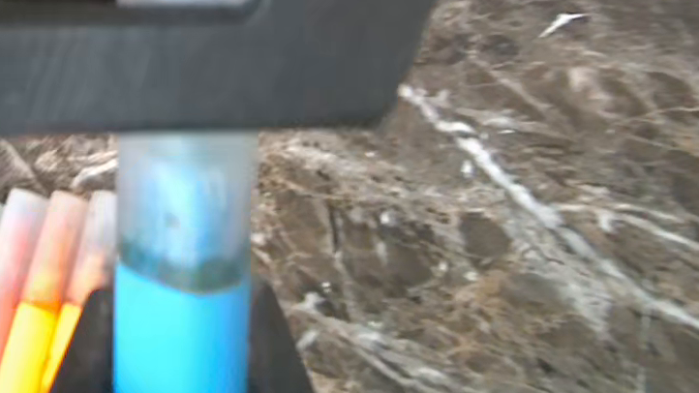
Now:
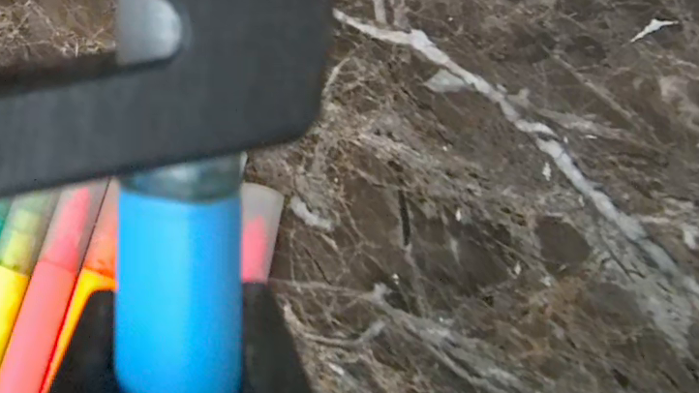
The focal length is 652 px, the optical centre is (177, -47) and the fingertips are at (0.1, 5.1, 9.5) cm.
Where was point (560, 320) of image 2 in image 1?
[484, 314]
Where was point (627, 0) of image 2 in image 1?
out of view
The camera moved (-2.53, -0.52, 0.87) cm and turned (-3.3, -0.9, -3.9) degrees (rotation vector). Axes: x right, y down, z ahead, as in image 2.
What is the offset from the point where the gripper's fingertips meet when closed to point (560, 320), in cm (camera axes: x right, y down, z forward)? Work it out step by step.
Match in image 1: (484, 314)
Lens distortion: small
Without the rotation = (484, 314) rotated by (3.3, 0.9, 3.9) degrees = (464, 288)
Shift in x = 464 - 560 = -96 px
Pixels from centre = 464 - 177 = 287 px
Depth = (focal length * move right - pixels from centre * move ahead) / shift = (652 * (-2.53) - 287 * 0.87) / (-96) = (-1649.56 - 249.69) / (-96) = -1899.25 / (-96) = 19.8 cm
Right of the camera: about 11.7 cm
Down from the camera: about 10.4 cm
From the fingertips = (right, down, depth) - fingertips = (11.7, 10.4, 19.8) - (0.1, 5.1, 9.5) = (11.6, 5.3, 10.3) cm
Would closing now pinch that exact spot? no
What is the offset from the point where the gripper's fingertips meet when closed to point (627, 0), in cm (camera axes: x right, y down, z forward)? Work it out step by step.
Match in image 1: out of view, so can't triangulate
Depth by eye: about 24.6 cm
Right of the camera = (x - centre x) * depth / focal length = (627 - 177) * 24.6 / 652 = 17.0 cm
Down from the camera = (y - centre y) * depth / focal length = (0 - (-47)) * 24.6 / 652 = 1.8 cm
From the fingertips = (right, down, depth) - fingertips = (17.0, 1.8, 24.6) - (0.1, 5.1, 9.5) = (16.9, -3.3, 15.1) cm
Would closing now pinch that exact spot? no
